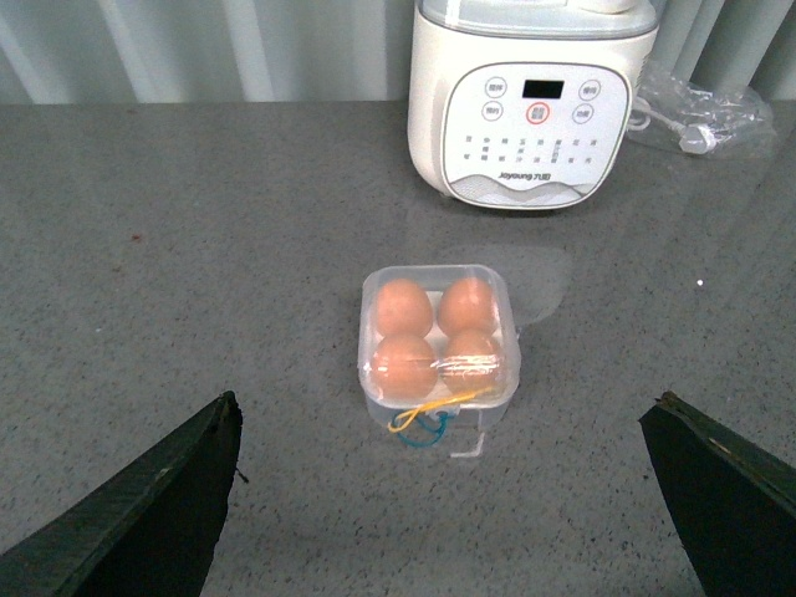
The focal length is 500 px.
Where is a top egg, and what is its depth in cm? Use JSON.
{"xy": [404, 311], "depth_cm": 32.3}
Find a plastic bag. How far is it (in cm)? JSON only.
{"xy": [678, 117], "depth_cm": 58.7}
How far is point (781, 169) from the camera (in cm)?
55.9
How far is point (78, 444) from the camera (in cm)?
31.8
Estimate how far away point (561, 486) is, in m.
0.300
